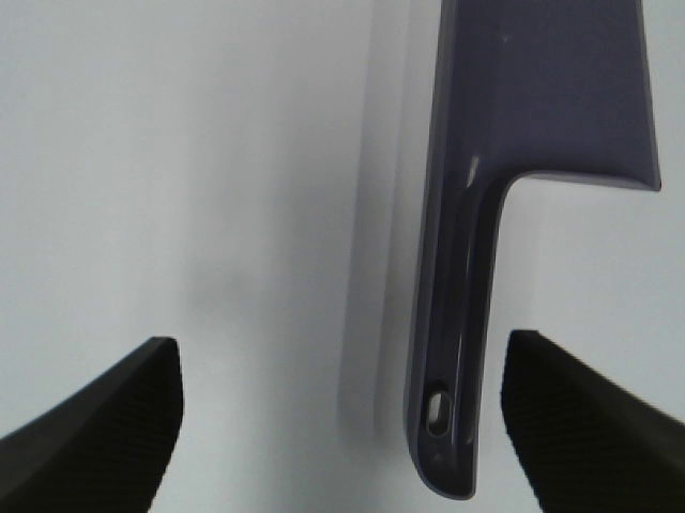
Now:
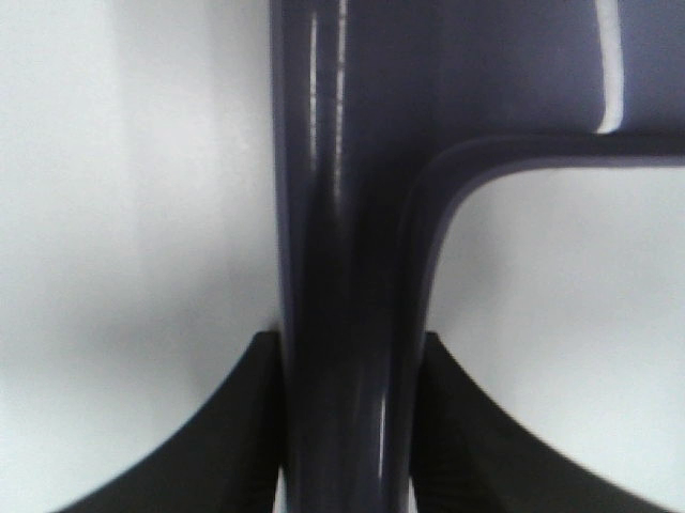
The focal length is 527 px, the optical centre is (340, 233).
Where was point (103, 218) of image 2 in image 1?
[331, 199]
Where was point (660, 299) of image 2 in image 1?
[573, 272]
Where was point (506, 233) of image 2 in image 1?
[503, 230]
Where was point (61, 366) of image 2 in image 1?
[296, 268]
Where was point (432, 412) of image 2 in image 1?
on the gripper
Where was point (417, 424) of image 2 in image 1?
on the gripper
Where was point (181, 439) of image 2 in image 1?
on the gripper
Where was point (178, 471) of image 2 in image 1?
on the gripper
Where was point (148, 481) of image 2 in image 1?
on the gripper
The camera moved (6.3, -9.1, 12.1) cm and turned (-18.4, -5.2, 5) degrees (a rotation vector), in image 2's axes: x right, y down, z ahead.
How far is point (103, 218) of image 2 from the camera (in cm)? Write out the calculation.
In image 1: (331, 199)
Lens distortion: small
Without the rotation = (331, 199) rotated by (18.4, 5.2, -5) degrees = (369, 18)
Shift in x = 369 − 103 = 266 px
Pixels from centre = 369 − 340 = 29 px
Depth = (focal length × move right − pixels from centre × move ahead) / shift = (527 × 6.3 − 29 × 12.1) / 266 = (3320.1 − 350.9) / 266 = 2969.2 / 266 = 11.2 cm
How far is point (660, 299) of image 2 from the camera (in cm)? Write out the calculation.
In image 1: (573, 272)
Lens distortion: small
Without the rotation = (573, 272) rotated by (18.4, 5.2, -5) degrees = (638, 73)
Shift in y = 73 − 299 = -226 px
Pixels from centre = 73 − 233 = -160 px
Depth = (focal length × move down − pixels from centre × move ahead) / shift = (527 × (-9.1) − (-160) × 12.1) / (-226) = (-4795.7 − (-1936)) / (-226) = -2859.7 / (-226) = 12.7 cm
